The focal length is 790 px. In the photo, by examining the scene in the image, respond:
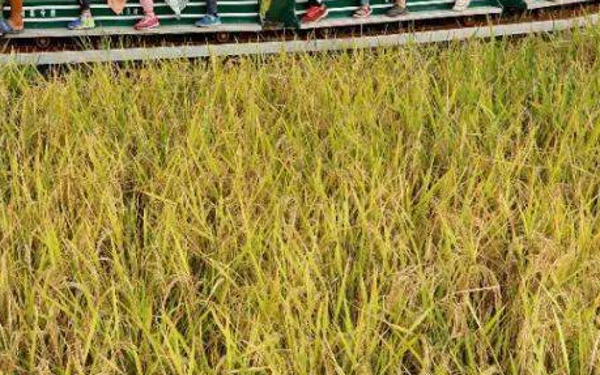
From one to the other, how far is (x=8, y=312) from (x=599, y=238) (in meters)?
2.27

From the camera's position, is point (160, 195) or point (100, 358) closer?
point (100, 358)

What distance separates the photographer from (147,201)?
3648mm

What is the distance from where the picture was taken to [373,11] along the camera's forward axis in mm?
6456

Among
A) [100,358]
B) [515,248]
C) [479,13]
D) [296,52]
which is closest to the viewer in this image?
[100,358]

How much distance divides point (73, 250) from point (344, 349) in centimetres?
103

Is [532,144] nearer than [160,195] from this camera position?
No

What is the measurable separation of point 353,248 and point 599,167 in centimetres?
151

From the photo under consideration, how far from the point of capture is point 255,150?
405cm

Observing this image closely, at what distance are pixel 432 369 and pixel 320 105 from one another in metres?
2.33

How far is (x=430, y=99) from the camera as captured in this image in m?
5.00

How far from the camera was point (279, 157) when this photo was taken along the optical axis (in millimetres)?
3933

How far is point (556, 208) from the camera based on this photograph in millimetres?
3389

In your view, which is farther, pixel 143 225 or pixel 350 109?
pixel 350 109

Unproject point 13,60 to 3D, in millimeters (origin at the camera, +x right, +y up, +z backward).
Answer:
(-1929, 847, -5076)

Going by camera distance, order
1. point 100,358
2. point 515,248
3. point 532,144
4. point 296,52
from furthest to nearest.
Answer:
point 296,52 > point 532,144 > point 515,248 > point 100,358

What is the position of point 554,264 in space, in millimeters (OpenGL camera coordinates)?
(868, -255, -2949)

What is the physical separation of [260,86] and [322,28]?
1492mm

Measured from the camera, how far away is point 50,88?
15.1ft

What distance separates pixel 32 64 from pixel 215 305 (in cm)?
308

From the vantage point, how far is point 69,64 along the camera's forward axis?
5.35 metres

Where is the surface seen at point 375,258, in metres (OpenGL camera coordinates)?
(0.28, -0.26, -3.18)

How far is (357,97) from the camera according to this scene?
4745 mm
